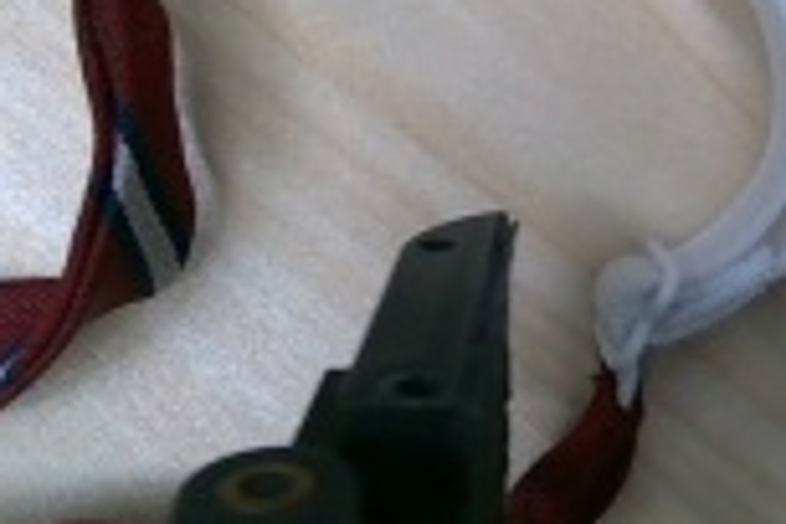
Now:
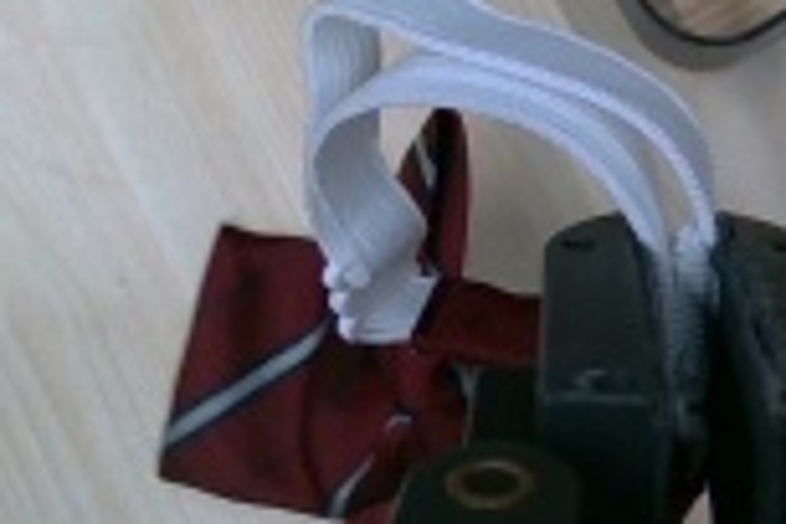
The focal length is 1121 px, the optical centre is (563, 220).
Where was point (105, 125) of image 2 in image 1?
out of view
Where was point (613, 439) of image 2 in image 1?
on the gripper
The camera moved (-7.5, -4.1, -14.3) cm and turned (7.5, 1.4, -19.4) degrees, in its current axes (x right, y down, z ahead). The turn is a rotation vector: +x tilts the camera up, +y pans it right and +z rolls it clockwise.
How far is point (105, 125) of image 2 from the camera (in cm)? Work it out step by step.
In image 1: out of view, so can't triangulate
Estimated depth ≈ 26.7 cm
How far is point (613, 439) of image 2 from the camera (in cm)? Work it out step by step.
In image 1: it moves with the camera, so can't triangulate
Estimated depth ≈ 7.5 cm
